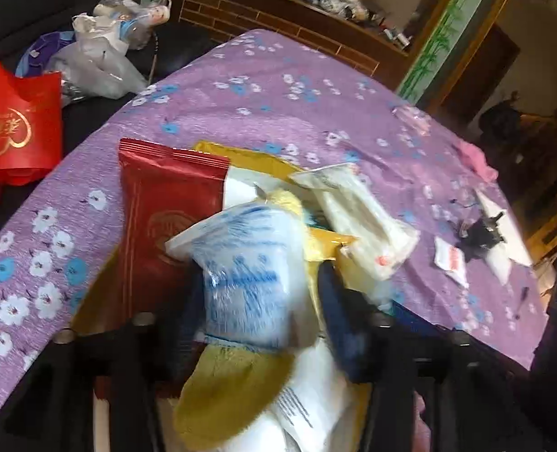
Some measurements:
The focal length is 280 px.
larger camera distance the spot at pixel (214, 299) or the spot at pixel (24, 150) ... the spot at pixel (24, 150)
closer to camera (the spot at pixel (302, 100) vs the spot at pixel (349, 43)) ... the spot at pixel (302, 100)
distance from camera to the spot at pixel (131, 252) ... 12.6 cm
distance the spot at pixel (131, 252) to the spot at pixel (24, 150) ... 53.5 cm
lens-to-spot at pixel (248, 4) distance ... 93.1 cm
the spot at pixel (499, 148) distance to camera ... 239.3 cm
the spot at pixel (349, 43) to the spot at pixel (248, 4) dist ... 47.5 cm
